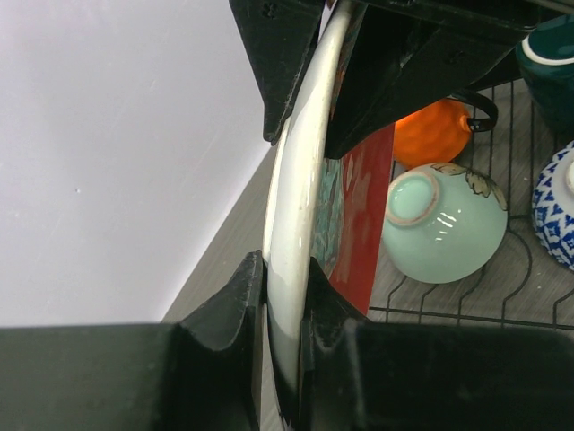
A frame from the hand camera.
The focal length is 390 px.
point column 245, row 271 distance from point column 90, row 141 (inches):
21.4
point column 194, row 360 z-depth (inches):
1.6
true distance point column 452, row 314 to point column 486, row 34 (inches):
11.8
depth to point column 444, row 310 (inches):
13.6
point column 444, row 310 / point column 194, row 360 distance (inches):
13.7
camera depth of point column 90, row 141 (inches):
22.4
